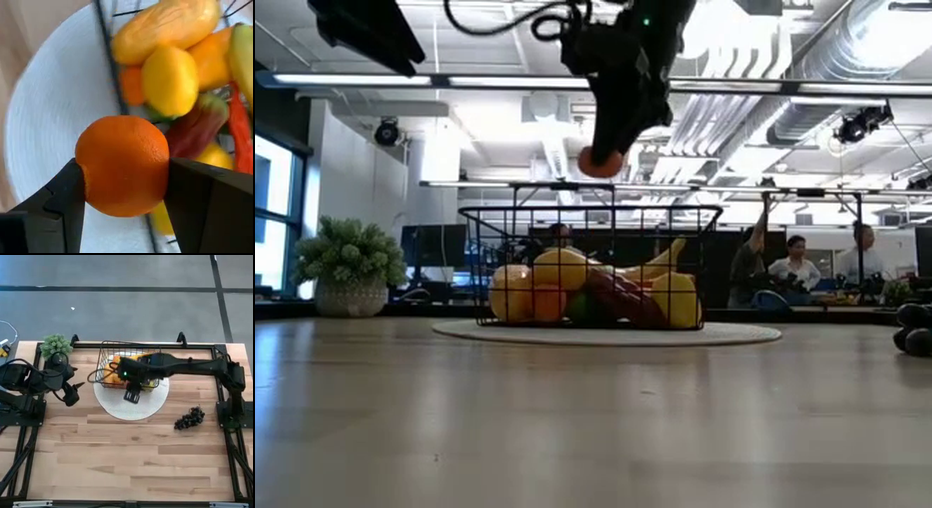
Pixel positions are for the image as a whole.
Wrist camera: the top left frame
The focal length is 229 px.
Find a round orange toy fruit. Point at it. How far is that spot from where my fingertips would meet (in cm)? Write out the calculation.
Where the fingertips would meet: at (121, 166), depth ≈ 10.9 cm
Round orange toy fruit: at (124, 165), depth ≈ 9.4 cm
Ahead = object depth - fingertip depth = 9.4 - 10.9 = -1.5 cm
Right of the fingertips ≈ 0.0 cm
Down from the fingertips ≈ -0.3 cm
Distance = sqrt(ahead^2 + right^2 + down^2) = sqrt((-1.5)^2 + 0.0^2 + (-0.3)^2) = 1.5 cm
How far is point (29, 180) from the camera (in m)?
0.26
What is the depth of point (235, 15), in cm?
29.5
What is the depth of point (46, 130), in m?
0.27
